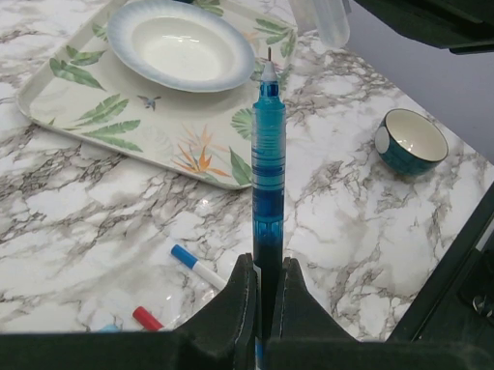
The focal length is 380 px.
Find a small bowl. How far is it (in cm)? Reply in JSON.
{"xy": [414, 138], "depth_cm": 62.4}
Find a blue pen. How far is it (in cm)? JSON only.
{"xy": [270, 109], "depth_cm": 9.9}
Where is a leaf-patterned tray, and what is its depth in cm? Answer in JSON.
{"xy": [85, 97], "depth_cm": 48.5}
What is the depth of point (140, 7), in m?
0.560
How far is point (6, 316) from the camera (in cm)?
32.7
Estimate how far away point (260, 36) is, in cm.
70.7
